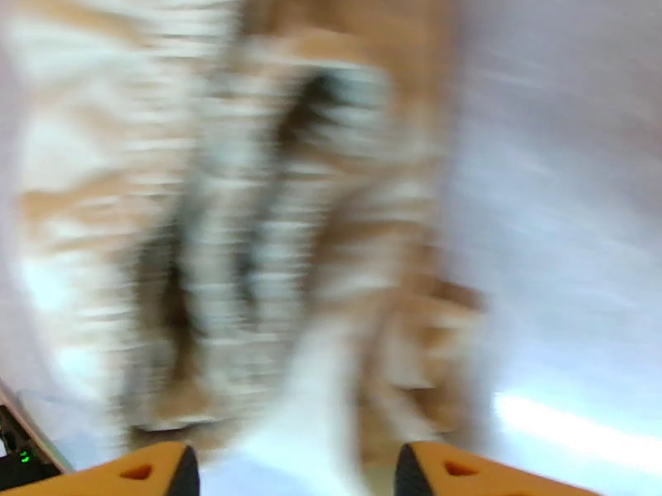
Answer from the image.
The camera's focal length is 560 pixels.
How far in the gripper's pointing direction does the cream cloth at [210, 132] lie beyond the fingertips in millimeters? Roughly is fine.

Around 75 millimetres

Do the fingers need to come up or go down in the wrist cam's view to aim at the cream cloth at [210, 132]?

Up

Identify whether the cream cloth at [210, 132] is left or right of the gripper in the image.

Left

